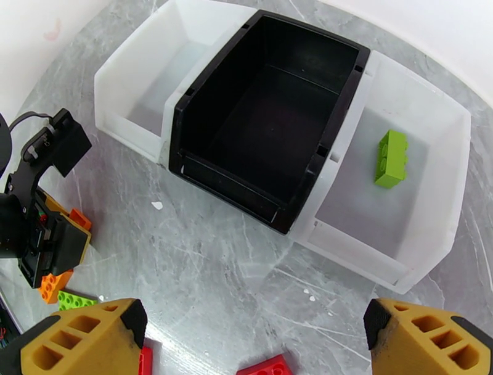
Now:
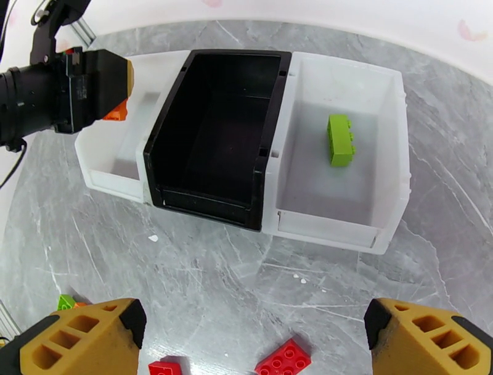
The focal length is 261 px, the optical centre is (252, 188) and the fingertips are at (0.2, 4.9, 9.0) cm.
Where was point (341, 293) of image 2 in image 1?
[346, 321]
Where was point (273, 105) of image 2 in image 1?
[343, 101]
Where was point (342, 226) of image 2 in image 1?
[375, 255]
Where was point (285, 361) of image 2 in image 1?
out of view
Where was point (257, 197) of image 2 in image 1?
[298, 199]
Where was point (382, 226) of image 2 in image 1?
[412, 267]
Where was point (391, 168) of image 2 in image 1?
[438, 210]
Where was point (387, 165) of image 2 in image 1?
[433, 204]
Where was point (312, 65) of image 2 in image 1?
[388, 71]
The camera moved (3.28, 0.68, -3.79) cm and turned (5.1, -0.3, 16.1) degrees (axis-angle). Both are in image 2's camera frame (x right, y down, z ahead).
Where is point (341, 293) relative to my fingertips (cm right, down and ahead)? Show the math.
Match in image 1: (346, 321)
Lens distortion: too large to triangulate
Depth by eye ≈ 23.5 cm
Right of the camera ≈ 9.0 cm
Down from the camera ≈ 10.6 cm
Offset = (right, down, depth) - fingertips = (9.0, 10.6, 23.5) - (0.2, 4.9, 9.0) = (8.8, 5.7, 14.5) cm
Between the fingers? no
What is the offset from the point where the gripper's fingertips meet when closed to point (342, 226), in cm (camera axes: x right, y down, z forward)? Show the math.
Match in image 1: (375, 255)
Lens distortion: too large to triangulate
Depth by eye ≈ 21.5 cm
Right of the camera ≈ 7.8 cm
Down from the camera ≈ 3.3 cm
Offset = (right, down, depth) - fingertips = (7.8, 3.3, 21.5) - (0.2, 4.9, 9.0) = (7.6, -1.6, 12.5) cm
Between the fingers? no
